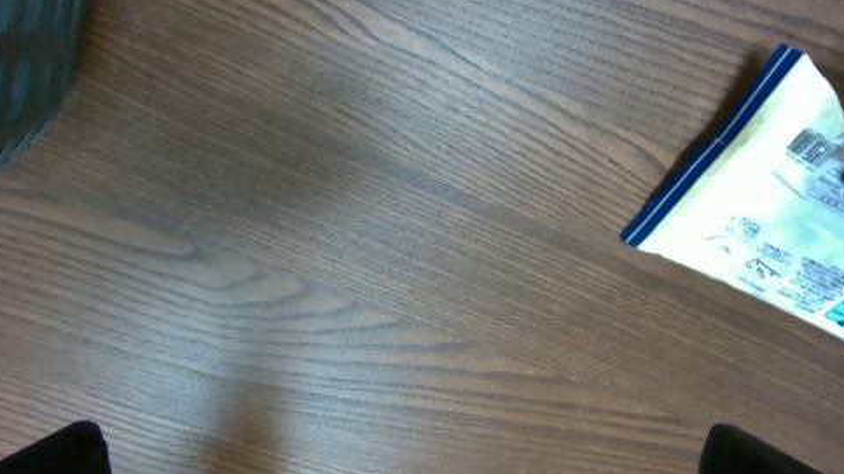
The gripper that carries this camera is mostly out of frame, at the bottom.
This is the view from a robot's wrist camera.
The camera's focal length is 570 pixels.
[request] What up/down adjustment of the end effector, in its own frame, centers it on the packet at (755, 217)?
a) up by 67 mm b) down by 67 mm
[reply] b
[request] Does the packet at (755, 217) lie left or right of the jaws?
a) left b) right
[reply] b
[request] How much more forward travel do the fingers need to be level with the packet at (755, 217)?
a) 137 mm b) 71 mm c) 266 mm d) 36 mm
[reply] c
